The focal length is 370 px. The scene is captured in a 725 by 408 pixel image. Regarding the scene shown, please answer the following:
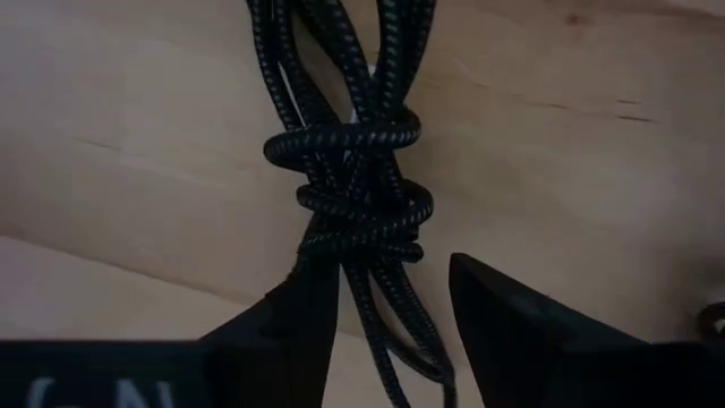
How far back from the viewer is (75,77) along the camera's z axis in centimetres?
13.2

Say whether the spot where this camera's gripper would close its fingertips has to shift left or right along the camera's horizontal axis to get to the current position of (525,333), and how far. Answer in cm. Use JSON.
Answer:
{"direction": "right", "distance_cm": 1.9}

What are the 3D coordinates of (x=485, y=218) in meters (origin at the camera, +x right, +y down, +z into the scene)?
(0.045, 0.004, 0.136)

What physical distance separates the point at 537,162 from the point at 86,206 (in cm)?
17.7

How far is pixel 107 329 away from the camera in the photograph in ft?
0.561

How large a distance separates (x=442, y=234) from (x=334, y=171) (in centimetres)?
5.4

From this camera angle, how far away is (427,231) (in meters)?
0.140

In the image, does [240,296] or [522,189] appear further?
[240,296]

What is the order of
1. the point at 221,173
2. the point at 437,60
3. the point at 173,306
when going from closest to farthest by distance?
the point at 437,60, the point at 221,173, the point at 173,306

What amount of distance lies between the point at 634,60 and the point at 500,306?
96mm

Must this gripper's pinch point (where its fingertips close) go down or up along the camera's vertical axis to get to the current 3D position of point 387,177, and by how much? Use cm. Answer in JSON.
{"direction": "up", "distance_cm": 2.8}

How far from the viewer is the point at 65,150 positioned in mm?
142

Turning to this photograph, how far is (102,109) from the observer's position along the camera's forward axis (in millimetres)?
135

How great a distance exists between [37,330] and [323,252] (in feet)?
0.557

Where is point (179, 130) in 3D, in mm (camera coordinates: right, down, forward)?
(-69, -28, 135)

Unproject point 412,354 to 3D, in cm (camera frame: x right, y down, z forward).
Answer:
(2.0, 6.2, 15.4)

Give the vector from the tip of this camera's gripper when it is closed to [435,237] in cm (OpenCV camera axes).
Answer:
(1.7, -0.8, 3.1)

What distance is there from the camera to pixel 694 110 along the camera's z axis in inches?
4.61

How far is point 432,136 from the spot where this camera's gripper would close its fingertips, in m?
0.049

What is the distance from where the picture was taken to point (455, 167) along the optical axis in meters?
0.131

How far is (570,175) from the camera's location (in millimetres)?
128

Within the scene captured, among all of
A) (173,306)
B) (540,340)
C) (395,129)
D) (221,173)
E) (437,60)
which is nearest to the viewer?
(540,340)

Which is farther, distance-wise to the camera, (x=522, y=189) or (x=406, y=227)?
(x=522, y=189)

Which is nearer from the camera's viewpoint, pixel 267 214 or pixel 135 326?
pixel 267 214

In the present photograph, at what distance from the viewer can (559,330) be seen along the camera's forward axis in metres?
0.062

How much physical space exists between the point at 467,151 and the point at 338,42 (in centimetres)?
5.7

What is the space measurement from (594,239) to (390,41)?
0.104 m
